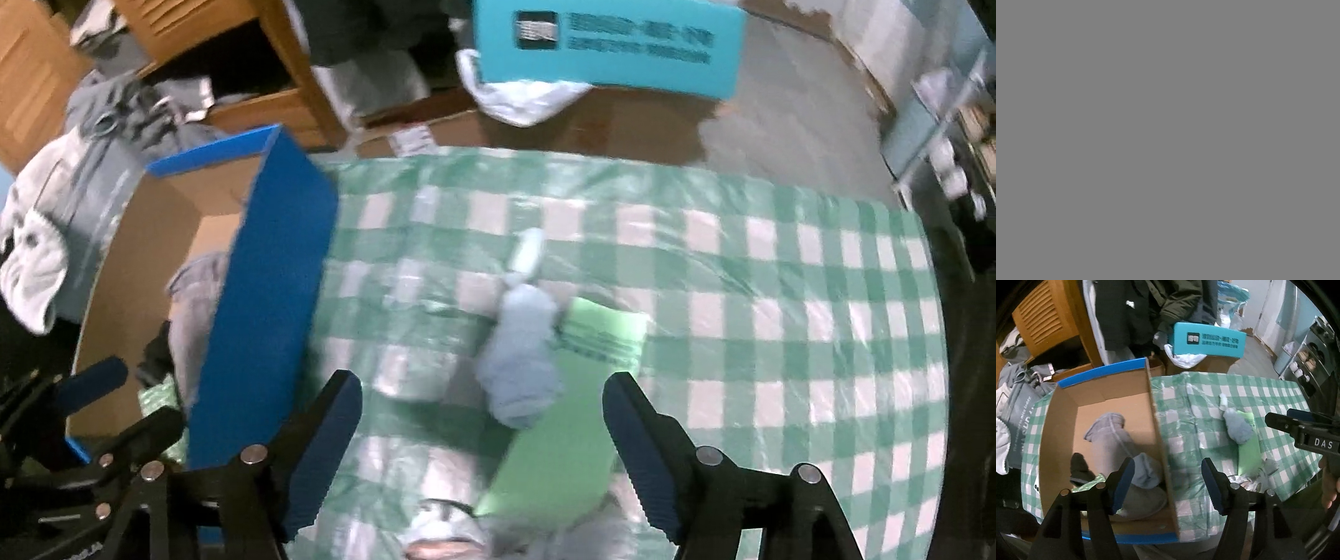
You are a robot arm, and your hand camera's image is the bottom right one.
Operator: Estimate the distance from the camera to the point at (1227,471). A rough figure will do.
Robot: approx. 25 cm
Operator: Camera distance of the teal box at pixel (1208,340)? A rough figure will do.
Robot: approx. 44 cm
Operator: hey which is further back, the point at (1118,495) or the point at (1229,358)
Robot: the point at (1229,358)
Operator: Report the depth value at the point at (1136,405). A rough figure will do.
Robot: approx. 32 cm
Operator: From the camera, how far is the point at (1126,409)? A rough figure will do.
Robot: approx. 31 cm
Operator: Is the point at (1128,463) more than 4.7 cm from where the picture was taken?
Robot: yes
